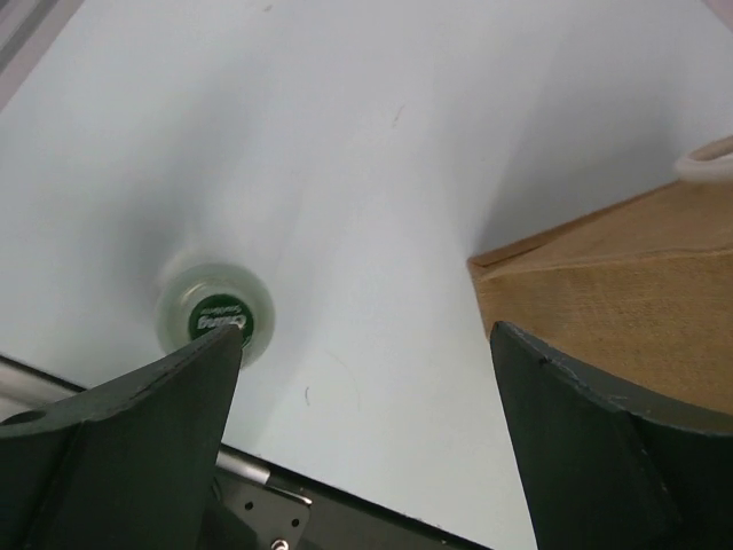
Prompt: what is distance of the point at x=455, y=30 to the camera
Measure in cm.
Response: About 42.8cm.

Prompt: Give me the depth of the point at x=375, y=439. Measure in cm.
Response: About 38.5cm.

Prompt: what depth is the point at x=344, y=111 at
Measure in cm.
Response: About 38.6cm.

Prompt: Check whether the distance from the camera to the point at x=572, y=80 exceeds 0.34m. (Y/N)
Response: Y.

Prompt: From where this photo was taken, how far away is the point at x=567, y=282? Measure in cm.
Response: About 32.2cm.

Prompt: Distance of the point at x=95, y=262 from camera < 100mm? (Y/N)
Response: N.

